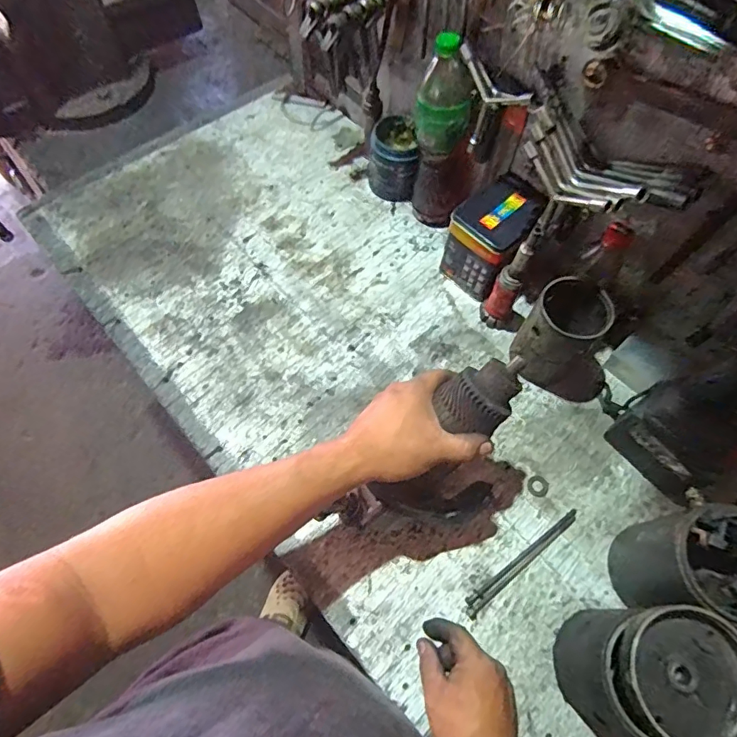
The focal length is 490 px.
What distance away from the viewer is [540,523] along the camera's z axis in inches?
24.26

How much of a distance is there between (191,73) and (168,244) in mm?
501

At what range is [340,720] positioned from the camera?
1.054 ft

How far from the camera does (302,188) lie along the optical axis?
0.862 metres

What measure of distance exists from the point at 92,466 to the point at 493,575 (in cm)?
136.6

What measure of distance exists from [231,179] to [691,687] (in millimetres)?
925

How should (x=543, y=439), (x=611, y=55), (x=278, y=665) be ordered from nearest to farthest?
(x=278, y=665) → (x=611, y=55) → (x=543, y=439)

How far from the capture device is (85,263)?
2.526ft

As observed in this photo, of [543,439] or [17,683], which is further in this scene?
[543,439]

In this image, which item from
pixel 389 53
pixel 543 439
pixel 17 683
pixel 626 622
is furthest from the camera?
pixel 389 53

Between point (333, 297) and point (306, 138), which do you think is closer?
point (333, 297)

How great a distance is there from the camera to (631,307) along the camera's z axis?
0.673 m

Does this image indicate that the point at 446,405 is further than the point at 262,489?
Yes

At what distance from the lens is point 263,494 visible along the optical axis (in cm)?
41.2

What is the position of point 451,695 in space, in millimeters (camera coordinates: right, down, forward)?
(79, 313, 468)

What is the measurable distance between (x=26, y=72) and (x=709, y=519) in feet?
4.083

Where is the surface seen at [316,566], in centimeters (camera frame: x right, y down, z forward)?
(-6.3, 23.7, 58.5)

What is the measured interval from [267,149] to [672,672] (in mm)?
953

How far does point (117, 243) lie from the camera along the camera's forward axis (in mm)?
796

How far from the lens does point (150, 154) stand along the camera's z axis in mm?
896

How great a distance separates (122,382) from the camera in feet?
5.236

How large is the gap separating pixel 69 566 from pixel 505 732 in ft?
1.336

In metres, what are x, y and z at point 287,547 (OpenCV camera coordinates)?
(-0.098, 0.216, 0.592)
